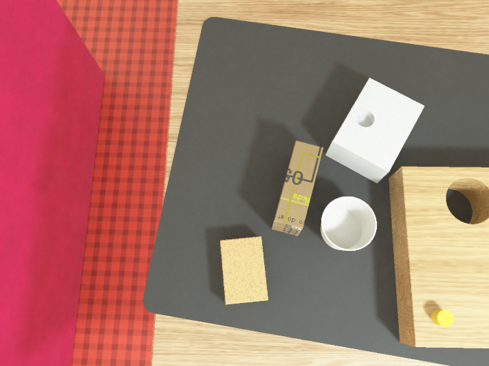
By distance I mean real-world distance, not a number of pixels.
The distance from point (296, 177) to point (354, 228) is 4 in.
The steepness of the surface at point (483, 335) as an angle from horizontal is 0 deg.
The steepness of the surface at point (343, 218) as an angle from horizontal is 0 deg.
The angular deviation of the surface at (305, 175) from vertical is 90 deg.
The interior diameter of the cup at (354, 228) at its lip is 2 in.
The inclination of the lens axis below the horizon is 75 deg.
